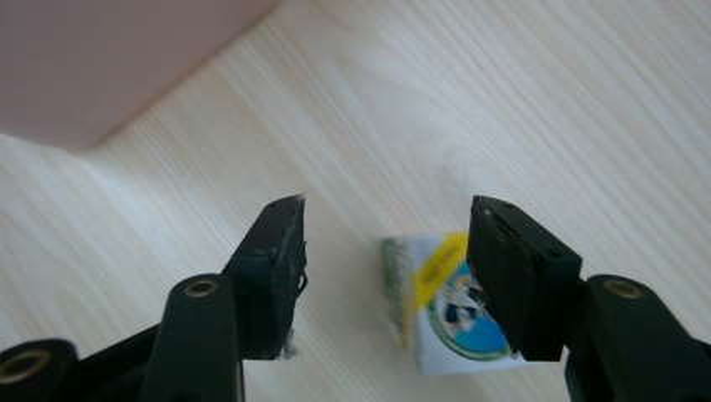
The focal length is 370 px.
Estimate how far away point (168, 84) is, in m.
0.177
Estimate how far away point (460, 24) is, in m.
0.198
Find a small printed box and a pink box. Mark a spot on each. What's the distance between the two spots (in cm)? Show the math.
Small printed box: pixel (445, 329), depth: about 12.2 cm
Pink box: pixel (94, 54), depth: about 13.1 cm
Offset across the image: about 15.8 cm
Depth offset = 13.1 - 12.2 = 0.9 cm
Total distance = sqrt(offset across the image^2 + depth offset^2) = sqrt(15.8^2 + 0.9^2) = 15.8 cm
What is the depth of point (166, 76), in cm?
17.0
